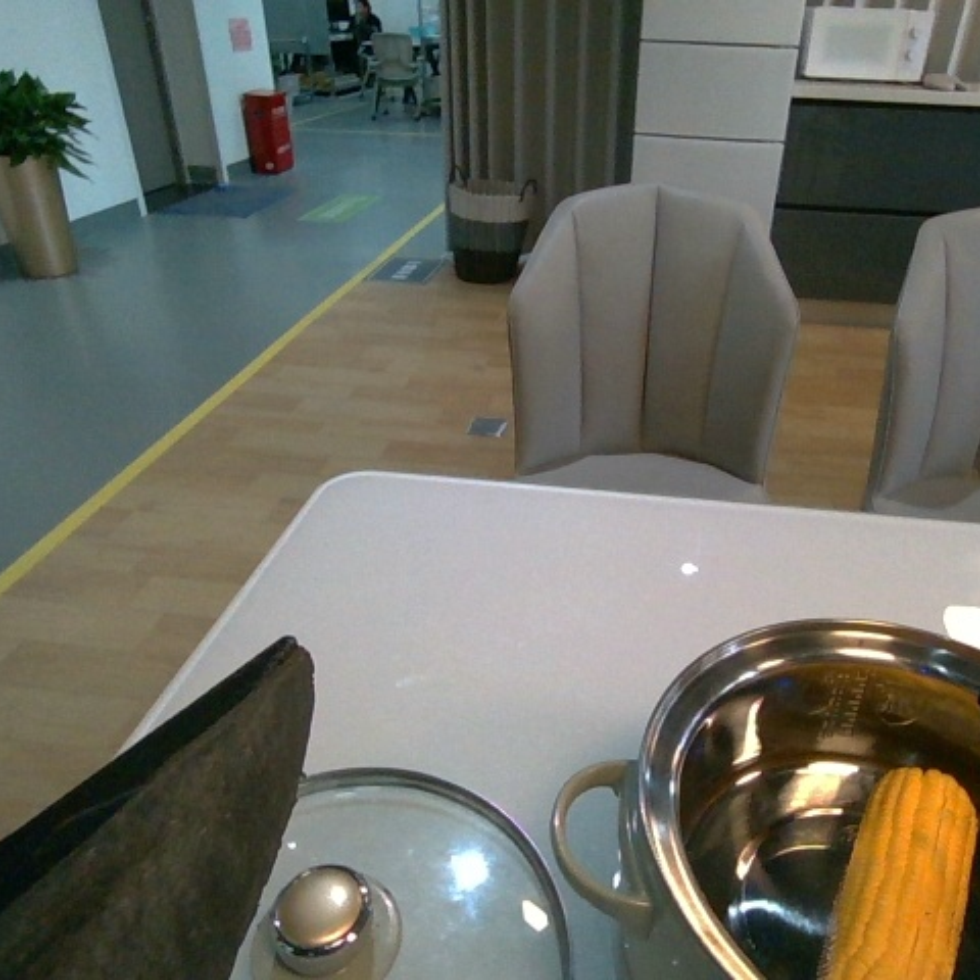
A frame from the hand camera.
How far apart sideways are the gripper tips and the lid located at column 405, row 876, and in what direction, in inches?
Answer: 4 in left to line up with the lid located at column 405, row 876.
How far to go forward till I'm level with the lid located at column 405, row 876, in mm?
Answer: Around 213 mm forward.
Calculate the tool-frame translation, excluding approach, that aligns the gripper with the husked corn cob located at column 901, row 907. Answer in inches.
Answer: The sideways and vertical offset from the gripper's axis to the husked corn cob located at column 901, row 907 is 5 in right and 9 in down.
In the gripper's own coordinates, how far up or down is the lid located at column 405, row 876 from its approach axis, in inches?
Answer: The TCP, moving up or down in the end effector's frame to center on the lid located at column 405, row 876, needs to go 14 in down.
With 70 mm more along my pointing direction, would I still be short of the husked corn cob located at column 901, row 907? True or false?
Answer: true
